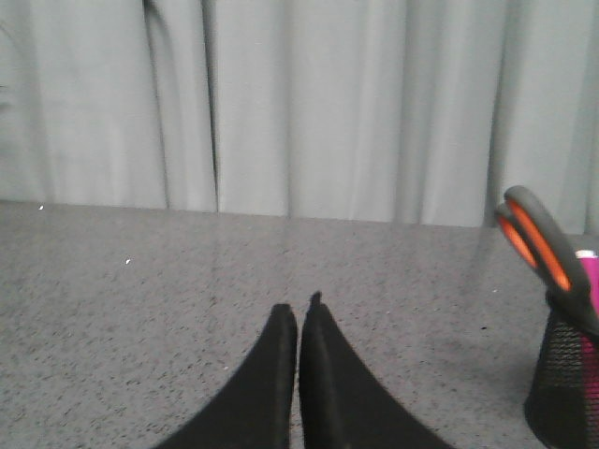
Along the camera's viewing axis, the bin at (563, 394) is 297 mm out.
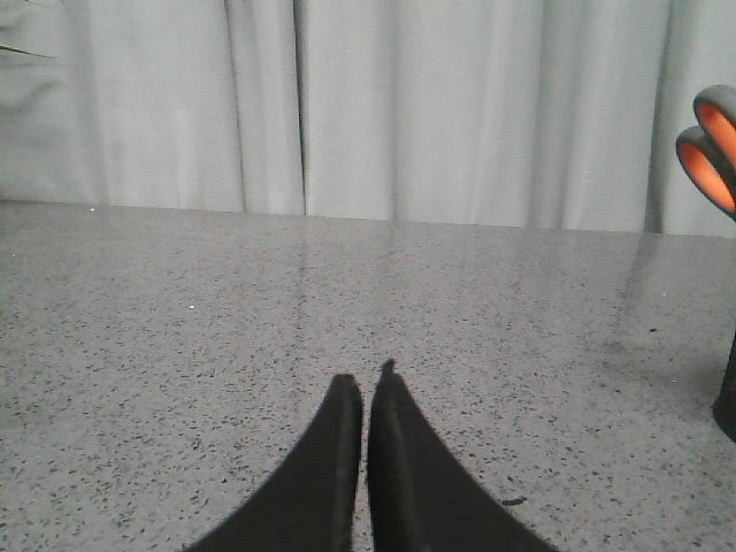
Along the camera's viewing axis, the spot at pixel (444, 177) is 668 mm out.
